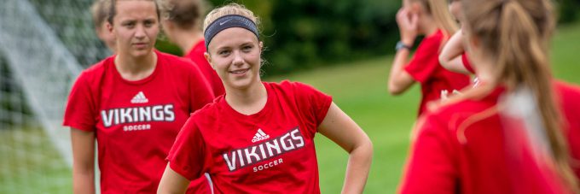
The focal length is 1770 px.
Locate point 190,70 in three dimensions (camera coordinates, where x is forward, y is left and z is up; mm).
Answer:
(9156, 515, 137)

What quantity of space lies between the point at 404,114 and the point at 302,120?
38.0 metres

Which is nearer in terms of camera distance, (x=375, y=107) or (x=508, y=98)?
(x=508, y=98)

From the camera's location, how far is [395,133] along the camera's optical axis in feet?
121

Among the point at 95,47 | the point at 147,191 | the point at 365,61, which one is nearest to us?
the point at 147,191

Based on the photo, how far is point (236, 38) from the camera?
7.37 metres

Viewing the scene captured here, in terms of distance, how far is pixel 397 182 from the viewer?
23.2 m

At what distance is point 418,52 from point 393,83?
0.79 m

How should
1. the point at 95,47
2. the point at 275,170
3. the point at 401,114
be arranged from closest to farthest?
the point at 275,170 < the point at 95,47 < the point at 401,114

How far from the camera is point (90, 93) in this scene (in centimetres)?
902

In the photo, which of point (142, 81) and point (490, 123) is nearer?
point (490, 123)

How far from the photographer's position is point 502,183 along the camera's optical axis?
4699 mm

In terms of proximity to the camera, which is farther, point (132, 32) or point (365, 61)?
point (365, 61)

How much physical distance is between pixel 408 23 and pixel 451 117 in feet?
25.9

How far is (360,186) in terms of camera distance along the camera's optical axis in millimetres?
7848

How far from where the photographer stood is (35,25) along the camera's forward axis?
24.0 m

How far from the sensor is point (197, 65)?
1011 cm

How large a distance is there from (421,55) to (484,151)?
7.05 meters

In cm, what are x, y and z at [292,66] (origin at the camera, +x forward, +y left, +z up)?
(7575, -9, 132)

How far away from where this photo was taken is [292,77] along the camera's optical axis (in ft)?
226

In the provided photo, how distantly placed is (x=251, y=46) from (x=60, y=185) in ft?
67.8

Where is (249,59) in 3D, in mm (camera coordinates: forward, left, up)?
(7324, 168, 156)

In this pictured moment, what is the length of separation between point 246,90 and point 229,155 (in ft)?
1.29
